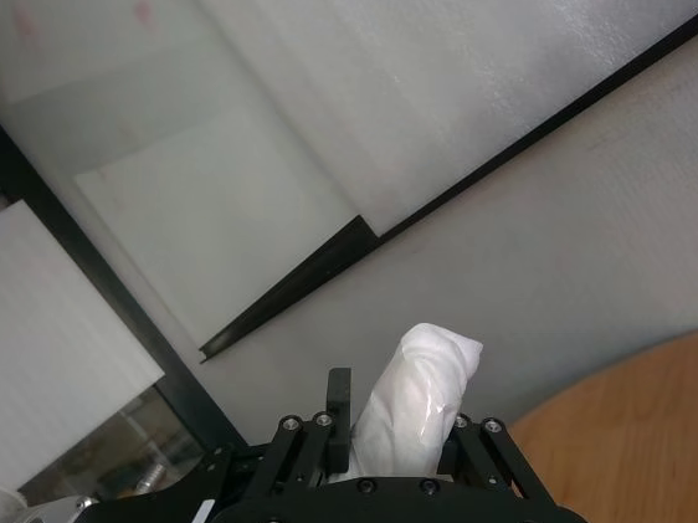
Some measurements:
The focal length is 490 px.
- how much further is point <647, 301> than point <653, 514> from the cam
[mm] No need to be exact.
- 161 millimetres
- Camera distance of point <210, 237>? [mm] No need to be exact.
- 1167 millimetres
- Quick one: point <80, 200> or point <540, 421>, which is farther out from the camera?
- point <80, 200>
